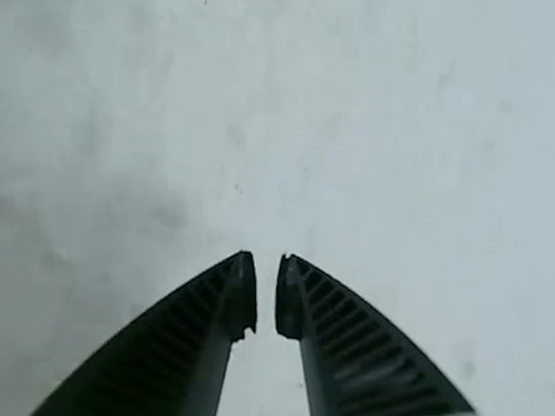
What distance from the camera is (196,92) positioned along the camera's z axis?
21.4cm

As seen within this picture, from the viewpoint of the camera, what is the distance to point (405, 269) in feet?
0.765

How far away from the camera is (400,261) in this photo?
0.233 m

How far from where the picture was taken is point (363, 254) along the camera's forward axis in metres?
0.227

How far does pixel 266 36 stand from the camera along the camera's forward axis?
226 millimetres

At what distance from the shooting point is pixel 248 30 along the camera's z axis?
0.224 metres

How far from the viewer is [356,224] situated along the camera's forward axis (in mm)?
228

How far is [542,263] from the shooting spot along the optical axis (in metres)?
0.259

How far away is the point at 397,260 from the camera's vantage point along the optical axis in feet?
0.763
